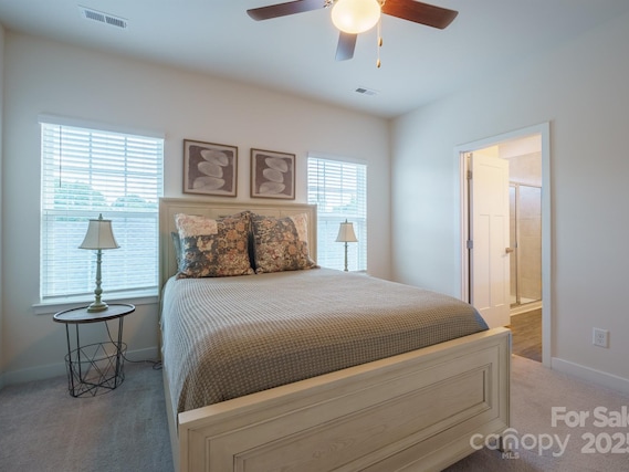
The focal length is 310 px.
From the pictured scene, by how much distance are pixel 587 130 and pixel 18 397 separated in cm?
452

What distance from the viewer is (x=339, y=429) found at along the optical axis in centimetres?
109

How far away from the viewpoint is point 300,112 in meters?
3.48

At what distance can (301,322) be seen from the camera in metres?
1.16

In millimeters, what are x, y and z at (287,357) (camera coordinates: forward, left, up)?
(1043, 91, -415)

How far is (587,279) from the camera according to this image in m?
2.35

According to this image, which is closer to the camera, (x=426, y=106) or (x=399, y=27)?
(x=399, y=27)

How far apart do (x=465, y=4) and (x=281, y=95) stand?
1.90 metres

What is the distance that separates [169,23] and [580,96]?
315cm

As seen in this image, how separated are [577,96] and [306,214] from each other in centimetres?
248

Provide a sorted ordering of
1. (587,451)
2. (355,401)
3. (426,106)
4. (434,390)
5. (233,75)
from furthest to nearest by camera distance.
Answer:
(426,106), (233,75), (587,451), (434,390), (355,401)

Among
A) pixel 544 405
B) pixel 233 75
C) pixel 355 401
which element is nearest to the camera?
pixel 355 401

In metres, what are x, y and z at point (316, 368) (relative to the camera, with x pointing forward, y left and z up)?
(1.09, -0.01, -0.47)

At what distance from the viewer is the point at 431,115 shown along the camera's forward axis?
11.9 ft

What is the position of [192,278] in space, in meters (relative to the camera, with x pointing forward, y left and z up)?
(2.23, 0.89, -0.31)

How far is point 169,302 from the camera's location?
1768 mm

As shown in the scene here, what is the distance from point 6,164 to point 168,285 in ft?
4.95

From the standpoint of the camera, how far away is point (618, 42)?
2.19 metres

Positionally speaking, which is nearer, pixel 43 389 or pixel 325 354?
pixel 325 354

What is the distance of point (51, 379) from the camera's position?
91.3 inches

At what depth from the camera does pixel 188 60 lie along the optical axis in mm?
2699

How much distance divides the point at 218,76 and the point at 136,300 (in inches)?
88.1

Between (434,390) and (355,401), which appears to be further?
(434,390)
